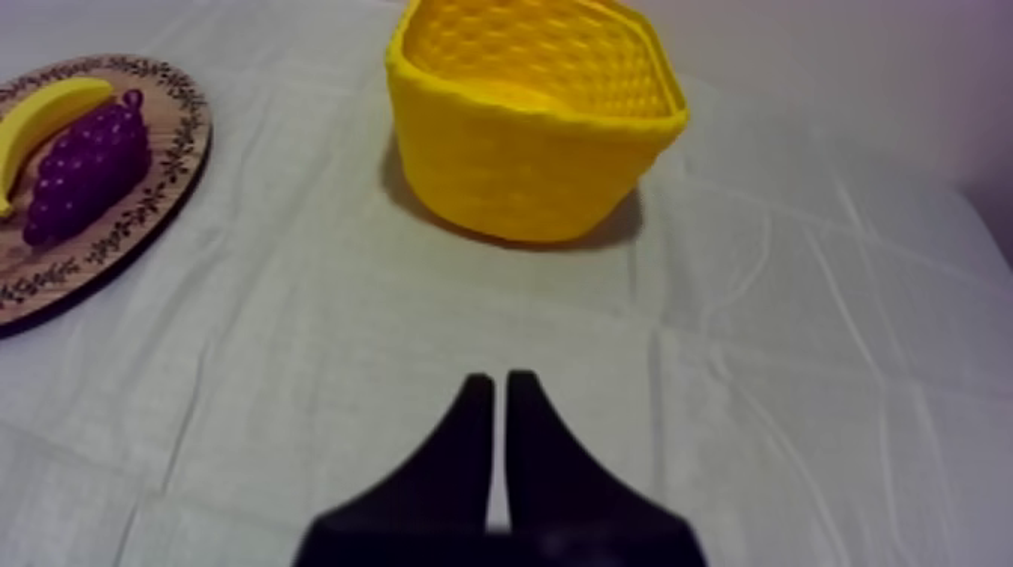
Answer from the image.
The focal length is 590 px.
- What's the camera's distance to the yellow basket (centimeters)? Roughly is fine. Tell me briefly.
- Roughly 29 cm from the viewpoint.
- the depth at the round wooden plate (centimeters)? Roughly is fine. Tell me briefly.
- Its depth is about 25 cm.
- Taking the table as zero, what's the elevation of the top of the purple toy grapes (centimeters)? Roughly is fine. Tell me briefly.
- Its top is 5 cm up.
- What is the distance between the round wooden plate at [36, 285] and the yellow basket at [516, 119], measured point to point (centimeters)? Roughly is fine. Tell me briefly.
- About 29 cm.
